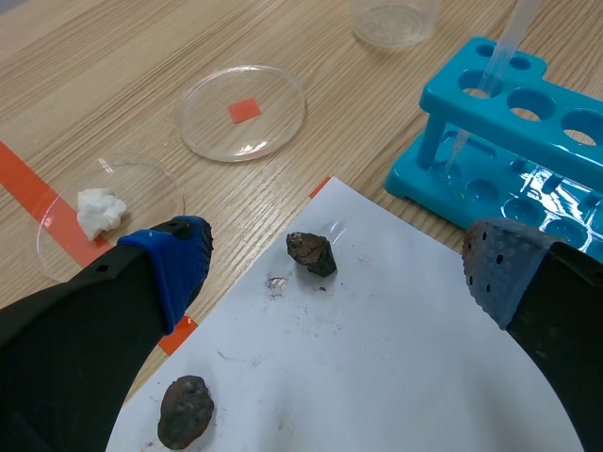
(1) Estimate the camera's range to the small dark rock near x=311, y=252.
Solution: It's roughly 18.4 centimetres from the lens.
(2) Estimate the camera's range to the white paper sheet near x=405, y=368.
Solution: It's roughly 17.2 centimetres from the lens.
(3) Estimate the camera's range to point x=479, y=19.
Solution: It's roughly 29.9 centimetres from the lens.
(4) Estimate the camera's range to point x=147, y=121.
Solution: It's roughly 26.9 centimetres from the lens.
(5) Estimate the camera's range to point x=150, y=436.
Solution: It's roughly 16.5 centimetres from the lens.
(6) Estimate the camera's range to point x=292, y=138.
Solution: It's roughly 24.9 centimetres from the lens.
